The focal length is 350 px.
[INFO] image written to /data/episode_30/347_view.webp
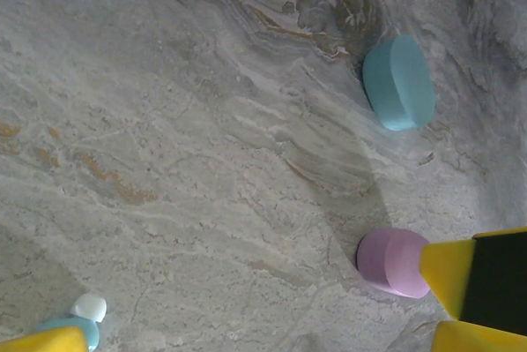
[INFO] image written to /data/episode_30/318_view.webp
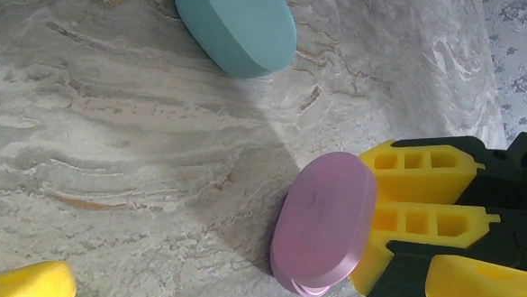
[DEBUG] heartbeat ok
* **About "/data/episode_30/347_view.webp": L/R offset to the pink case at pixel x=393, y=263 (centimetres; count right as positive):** +8.3
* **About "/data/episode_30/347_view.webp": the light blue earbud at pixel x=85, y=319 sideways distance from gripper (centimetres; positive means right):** -6.2
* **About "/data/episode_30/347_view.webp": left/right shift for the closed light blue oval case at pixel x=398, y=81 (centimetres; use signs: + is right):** +8.5
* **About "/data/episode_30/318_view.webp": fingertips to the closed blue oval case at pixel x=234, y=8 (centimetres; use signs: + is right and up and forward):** (-0.6, +6.0, +7.8)
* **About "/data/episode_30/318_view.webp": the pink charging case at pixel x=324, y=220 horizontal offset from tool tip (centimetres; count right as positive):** +3.1
